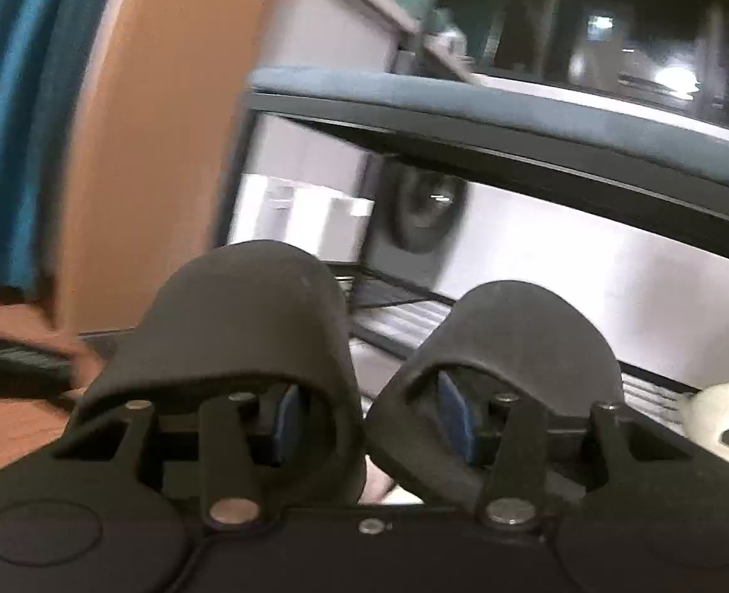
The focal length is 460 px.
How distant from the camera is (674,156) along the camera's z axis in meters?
0.256

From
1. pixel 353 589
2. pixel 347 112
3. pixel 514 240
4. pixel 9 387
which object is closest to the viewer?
pixel 353 589

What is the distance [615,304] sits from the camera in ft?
5.115

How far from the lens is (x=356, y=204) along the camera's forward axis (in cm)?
100.1

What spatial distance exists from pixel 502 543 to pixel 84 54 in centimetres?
92.9

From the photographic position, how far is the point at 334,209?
930 millimetres

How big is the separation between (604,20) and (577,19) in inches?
4.77

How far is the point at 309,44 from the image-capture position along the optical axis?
3.384 ft

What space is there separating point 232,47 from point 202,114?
153 millimetres

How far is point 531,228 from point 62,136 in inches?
62.38

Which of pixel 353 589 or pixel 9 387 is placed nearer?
pixel 353 589

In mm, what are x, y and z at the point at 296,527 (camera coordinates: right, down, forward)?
(-9, 30, 56)

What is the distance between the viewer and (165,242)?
87.9 cm

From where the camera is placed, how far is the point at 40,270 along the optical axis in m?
0.771

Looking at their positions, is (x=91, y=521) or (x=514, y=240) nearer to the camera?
(x=91, y=521)

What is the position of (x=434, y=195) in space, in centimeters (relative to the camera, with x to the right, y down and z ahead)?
(26.9, -38.4, 175.8)

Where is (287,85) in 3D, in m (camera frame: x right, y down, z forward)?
(-0.081, -0.219, 0.453)

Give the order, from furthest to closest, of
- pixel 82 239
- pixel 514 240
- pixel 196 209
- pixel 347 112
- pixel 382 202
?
pixel 514 240 > pixel 382 202 > pixel 196 209 > pixel 82 239 > pixel 347 112

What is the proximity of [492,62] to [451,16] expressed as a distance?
336 mm

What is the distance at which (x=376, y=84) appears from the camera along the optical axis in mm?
392

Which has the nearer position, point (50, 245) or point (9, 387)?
point (9, 387)

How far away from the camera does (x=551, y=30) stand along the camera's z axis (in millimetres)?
1694

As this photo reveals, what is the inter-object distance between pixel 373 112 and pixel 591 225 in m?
1.466
